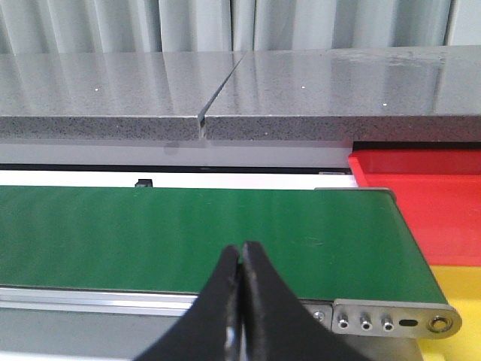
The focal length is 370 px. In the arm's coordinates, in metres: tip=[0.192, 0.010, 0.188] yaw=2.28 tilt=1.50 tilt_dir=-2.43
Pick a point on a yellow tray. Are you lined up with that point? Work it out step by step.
Yellow tray: at (460, 282)
Where the gripper would land, going straight down: below the image
Error right in the image ≈ 0.186 m
Error up in the image ≈ 0.170 m
Image right, in the arm's axes = (cos(yaw), sin(yaw)) = (cos(2.28), sin(2.28)) = (-0.651, 0.759)
Image up, in the arm's axes = (-sin(yaw), cos(yaw)) = (-0.759, -0.651)
Move = error right · image right + error up · image up = 0.186 · (-0.651, 0.759) + 0.170 · (-0.759, -0.651) = (-0.250, 0.031) m
Target = tip + move = (0.192, 0.010) + (-0.250, 0.031) = (-0.058, 0.041) m
Length of the move = √((-0.250)² + 0.031²) = 0.252 m
Lined up (within 0.02 m)? 0.252 ≥ 0.02, so no
